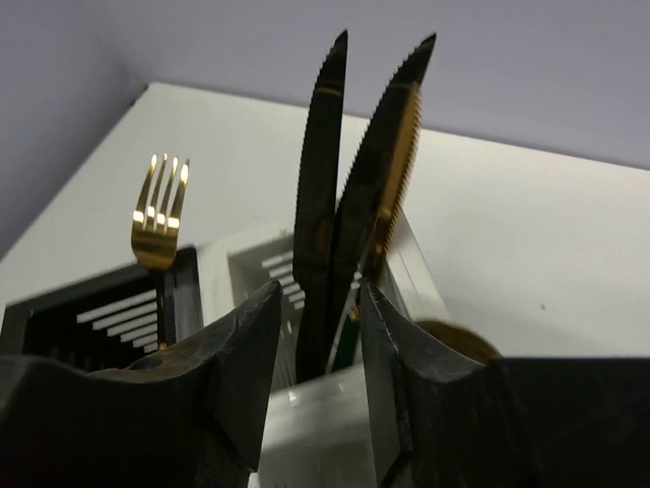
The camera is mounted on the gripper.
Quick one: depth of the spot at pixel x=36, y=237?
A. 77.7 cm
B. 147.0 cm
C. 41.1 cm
C. 41.1 cm
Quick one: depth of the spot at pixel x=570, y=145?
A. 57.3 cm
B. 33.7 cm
B. 33.7 cm
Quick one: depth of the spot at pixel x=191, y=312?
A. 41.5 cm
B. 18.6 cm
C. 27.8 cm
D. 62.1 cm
B. 18.6 cm
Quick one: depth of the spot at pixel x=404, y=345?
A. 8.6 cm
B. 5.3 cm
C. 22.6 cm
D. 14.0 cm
A. 8.6 cm
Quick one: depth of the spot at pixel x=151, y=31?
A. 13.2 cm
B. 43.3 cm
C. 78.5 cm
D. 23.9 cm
B. 43.3 cm
